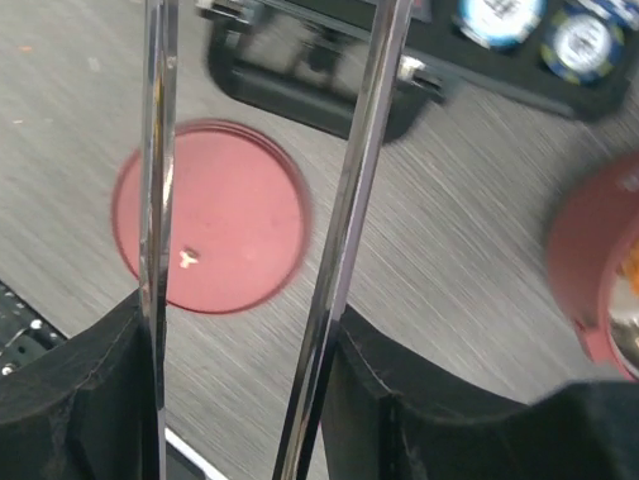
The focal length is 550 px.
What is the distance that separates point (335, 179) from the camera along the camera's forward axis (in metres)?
0.39

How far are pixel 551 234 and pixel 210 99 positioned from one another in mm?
247

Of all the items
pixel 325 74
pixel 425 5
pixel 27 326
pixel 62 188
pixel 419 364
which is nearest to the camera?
pixel 419 364

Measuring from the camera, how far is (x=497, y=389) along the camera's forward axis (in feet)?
1.45

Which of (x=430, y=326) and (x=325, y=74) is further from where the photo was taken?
(x=430, y=326)

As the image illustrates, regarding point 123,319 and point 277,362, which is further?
point 277,362

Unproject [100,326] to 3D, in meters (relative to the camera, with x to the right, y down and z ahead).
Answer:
(-0.045, 0.018, 0.107)

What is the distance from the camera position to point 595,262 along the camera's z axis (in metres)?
0.33

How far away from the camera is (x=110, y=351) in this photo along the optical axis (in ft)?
0.30

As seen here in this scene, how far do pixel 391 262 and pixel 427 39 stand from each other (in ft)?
0.52

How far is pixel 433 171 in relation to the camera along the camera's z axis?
38.7 centimetres

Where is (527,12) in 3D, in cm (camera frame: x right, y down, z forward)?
(11.1, -12.3, 30.9)

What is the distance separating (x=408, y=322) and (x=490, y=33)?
8.18 inches

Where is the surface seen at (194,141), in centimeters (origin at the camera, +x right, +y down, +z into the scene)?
(-8.5, -6.7, 36.3)

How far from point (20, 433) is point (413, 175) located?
35.6 centimetres

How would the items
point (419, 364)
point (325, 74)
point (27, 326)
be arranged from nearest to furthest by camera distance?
point (419, 364)
point (325, 74)
point (27, 326)

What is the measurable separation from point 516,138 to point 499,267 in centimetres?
9.2

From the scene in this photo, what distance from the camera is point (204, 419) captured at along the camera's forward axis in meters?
0.44

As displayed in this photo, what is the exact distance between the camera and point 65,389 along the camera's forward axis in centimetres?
7.4

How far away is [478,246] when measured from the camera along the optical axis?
0.41 metres

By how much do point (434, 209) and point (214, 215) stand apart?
0.15 meters

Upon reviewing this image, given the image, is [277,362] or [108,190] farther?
[277,362]

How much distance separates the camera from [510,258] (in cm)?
40.9
